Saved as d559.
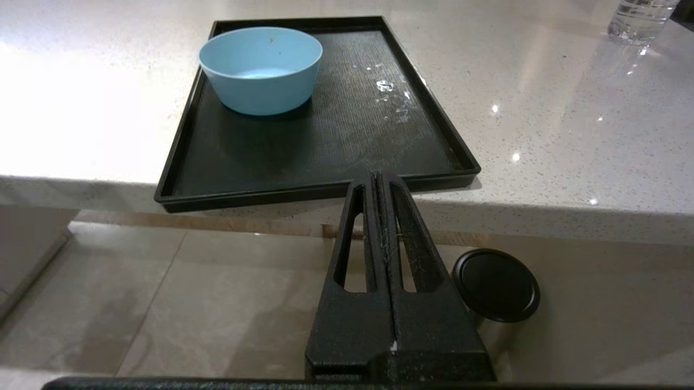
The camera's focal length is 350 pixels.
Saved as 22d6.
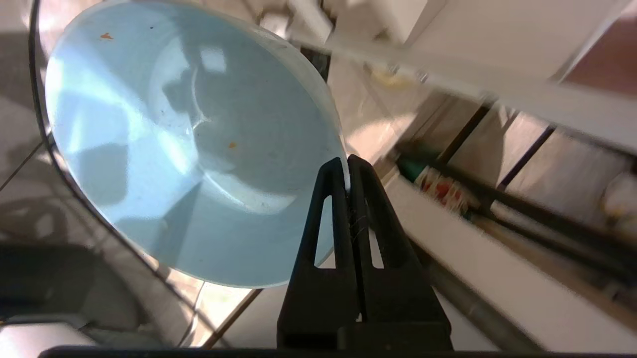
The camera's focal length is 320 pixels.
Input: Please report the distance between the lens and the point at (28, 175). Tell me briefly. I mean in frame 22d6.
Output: 18.3in from the camera.
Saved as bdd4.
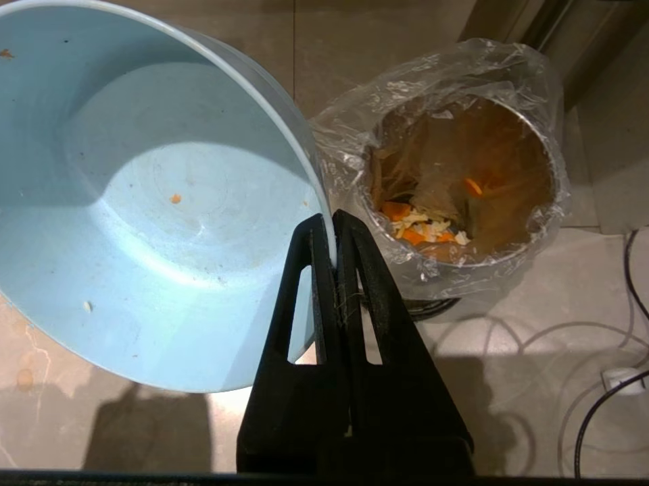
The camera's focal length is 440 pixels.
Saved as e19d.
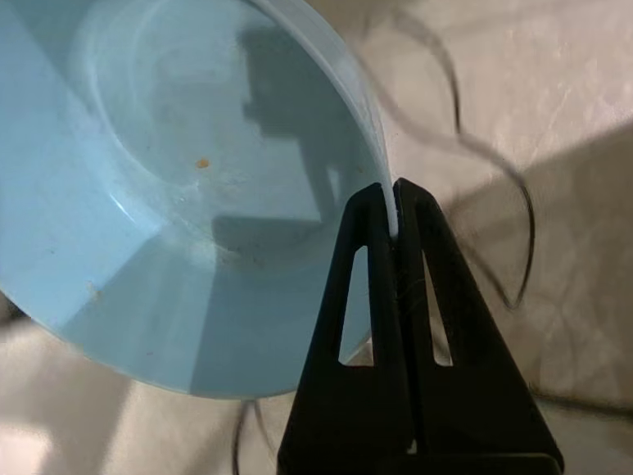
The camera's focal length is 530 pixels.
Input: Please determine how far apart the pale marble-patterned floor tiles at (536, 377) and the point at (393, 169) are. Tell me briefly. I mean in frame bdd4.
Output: That's roughly 15.9in.
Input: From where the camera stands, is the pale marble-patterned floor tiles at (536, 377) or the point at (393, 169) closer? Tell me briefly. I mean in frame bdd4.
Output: It's the point at (393, 169).
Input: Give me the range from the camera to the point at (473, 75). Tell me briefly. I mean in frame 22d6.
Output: I'd estimate 10.8in.
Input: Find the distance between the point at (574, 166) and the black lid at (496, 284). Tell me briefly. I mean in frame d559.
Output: It's about 23.9in.
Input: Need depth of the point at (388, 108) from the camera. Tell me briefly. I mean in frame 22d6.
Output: The point at (388, 108) sits about 32.7in away.
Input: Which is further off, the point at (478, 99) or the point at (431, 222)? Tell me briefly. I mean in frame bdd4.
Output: The farther one is the point at (431, 222).
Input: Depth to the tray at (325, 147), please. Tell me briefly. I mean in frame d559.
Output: Estimated at 12.2in.
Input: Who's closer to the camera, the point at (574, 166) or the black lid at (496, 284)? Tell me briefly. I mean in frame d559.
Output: The point at (574, 166) is in front.
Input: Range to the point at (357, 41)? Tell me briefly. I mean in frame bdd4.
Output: Somewhere near 33.7in.
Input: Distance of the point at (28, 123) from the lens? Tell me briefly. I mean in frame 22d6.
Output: I'd say 17.2in.
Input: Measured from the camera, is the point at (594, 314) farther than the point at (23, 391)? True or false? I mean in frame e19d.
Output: True
